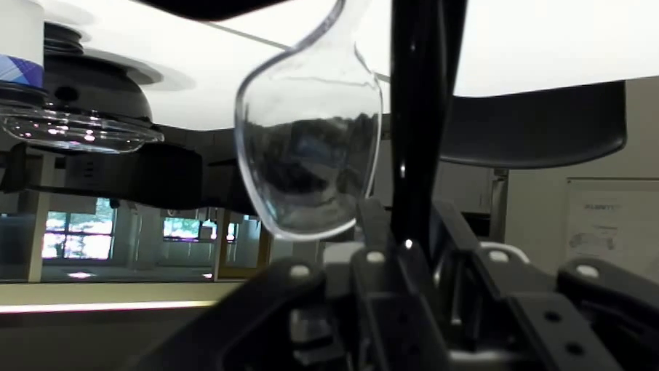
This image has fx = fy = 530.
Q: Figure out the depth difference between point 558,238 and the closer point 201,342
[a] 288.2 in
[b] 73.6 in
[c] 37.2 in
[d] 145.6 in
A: [b] 73.6 in
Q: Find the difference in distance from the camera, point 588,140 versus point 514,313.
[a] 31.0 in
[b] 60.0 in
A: [a] 31.0 in
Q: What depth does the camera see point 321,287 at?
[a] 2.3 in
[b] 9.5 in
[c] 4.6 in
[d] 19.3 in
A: [c] 4.6 in
